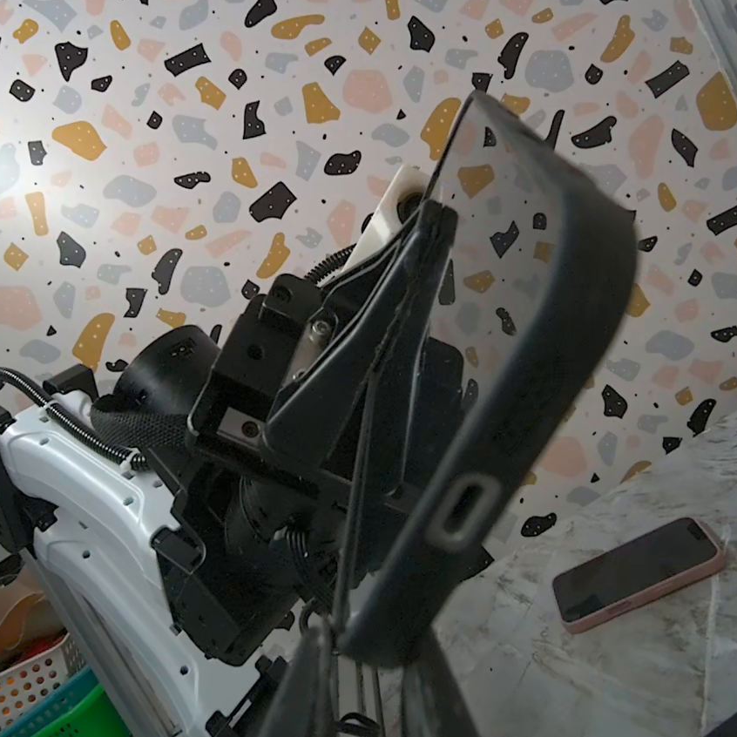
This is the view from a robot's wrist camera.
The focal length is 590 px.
If you covered the half of the photo that does show the pink-cased phone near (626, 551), which half would stay visible, right or left?
1) left
2) right
1
If the pink-cased phone were pushed to the right in the image, would it end up nearer the photo's centre?
1) no
2) yes
1
